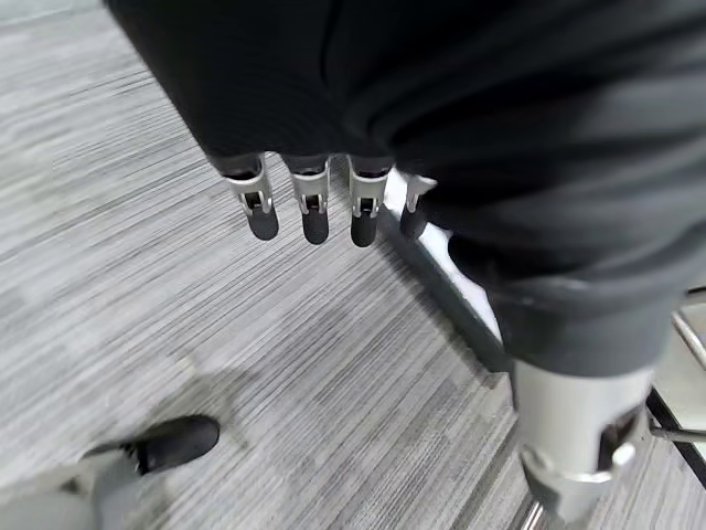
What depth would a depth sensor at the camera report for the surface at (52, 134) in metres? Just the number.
0.567
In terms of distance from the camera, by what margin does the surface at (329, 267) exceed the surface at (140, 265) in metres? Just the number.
0.120
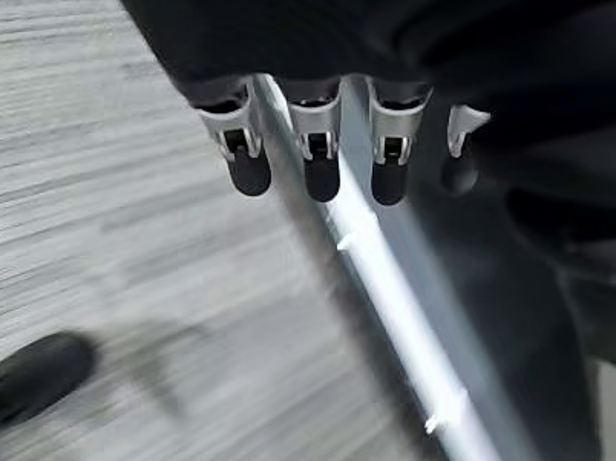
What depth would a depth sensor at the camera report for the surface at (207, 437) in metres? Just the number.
0.592
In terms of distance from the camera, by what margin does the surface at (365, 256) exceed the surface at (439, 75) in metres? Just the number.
0.483
